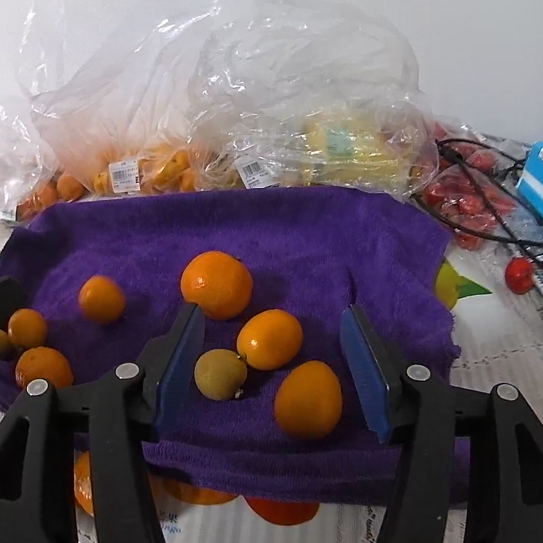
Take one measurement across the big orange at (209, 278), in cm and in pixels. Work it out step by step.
Real size ≈ 4.4 cm
Endpoints: (188, 264), (247, 305)
Size in pixels = √((247 − 188)² + (305 − 264)²) = 72 px
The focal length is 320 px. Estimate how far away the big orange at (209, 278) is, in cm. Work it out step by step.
Distance from the camera = focal length × real size ÷ size in pixels = 320 × 4.4 ÷ 72 = 19.6 cm
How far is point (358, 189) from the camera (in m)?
0.243
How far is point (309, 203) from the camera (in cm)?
25.6
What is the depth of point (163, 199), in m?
0.274
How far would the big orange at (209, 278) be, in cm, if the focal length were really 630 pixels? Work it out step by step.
Distance from the camera = focal length × real size ÷ size in pixels = 630 × 4.4 ÷ 72 = 38.5 cm
